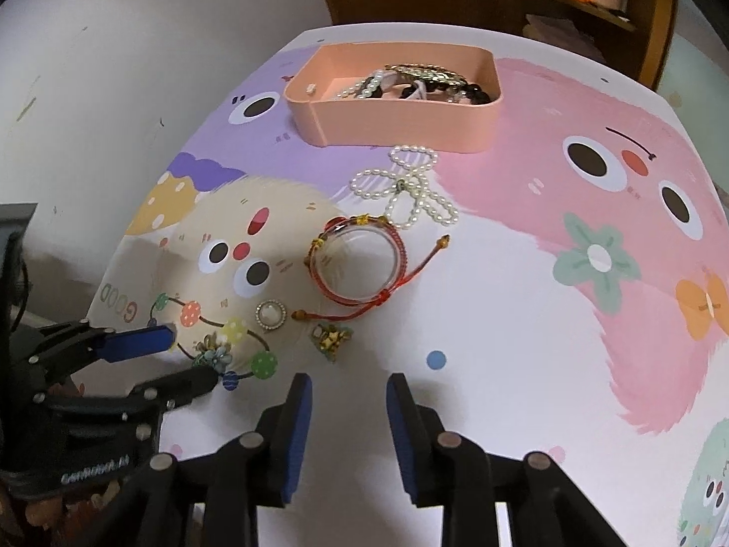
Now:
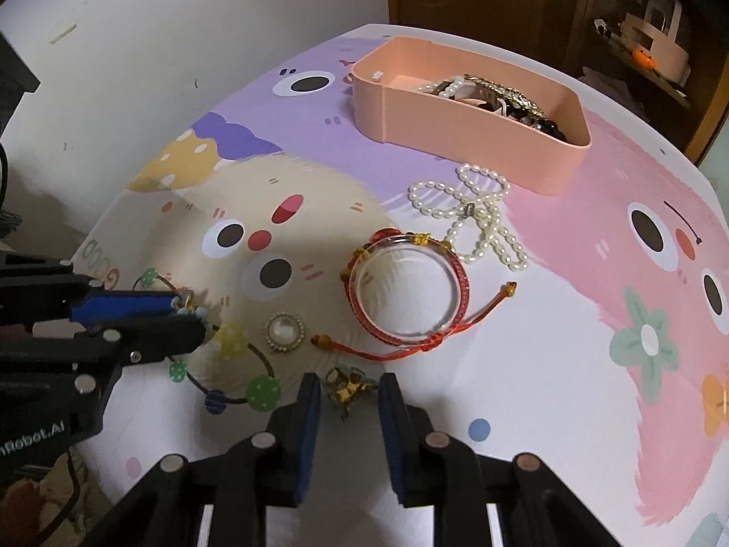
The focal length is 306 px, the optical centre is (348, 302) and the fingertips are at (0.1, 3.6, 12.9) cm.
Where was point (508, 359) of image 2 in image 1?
[451, 298]
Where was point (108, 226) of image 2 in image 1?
[119, 267]
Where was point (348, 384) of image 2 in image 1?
[329, 334]
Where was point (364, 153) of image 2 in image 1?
[311, 160]
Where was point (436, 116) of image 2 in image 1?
[361, 115]
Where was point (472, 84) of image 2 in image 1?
[394, 72]
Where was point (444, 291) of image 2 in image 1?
[388, 256]
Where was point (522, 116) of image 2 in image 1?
[446, 87]
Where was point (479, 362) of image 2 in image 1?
[425, 305]
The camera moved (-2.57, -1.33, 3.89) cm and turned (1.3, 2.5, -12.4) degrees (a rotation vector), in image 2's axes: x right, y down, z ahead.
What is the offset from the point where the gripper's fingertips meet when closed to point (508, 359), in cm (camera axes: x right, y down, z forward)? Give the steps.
Match in image 1: (451, 298)
Lens distortion: too large to triangulate
Estimated depth ~ 12.8 cm
Right of the camera ~ 7.5 cm
Down from the camera ~ 2.7 cm
Offset = (right, down, depth) - fingertips = (7.5, 2.7, 12.8) - (0.1, 3.6, 12.9) = (7.4, -0.9, -0.1) cm
Would closing now pinch that exact spot? no
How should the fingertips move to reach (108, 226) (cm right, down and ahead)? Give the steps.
Match in image 1: (119, 267)
Lens distortion: too large to triangulate
Estimated depth ~ 20.0 cm
Right of the camera ~ -20.9 cm
Down from the camera ~ -6.7 cm
Offset = (right, down, depth) - fingertips = (-20.9, -6.7, 20.0) - (0.1, 3.6, 12.9) = (-21.0, -10.3, 7.1) cm
Would closing now pinch that exact spot? no
